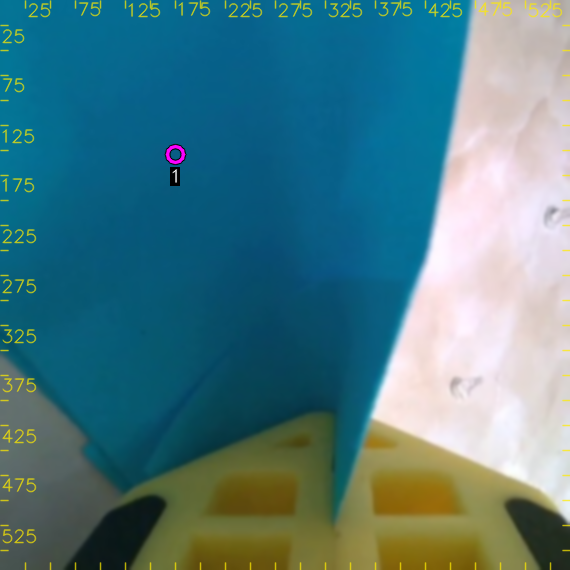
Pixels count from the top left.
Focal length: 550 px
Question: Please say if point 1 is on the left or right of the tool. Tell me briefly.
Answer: Easy: left.

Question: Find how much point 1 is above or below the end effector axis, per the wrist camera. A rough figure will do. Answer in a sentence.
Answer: Shift 50 mm up to line up.

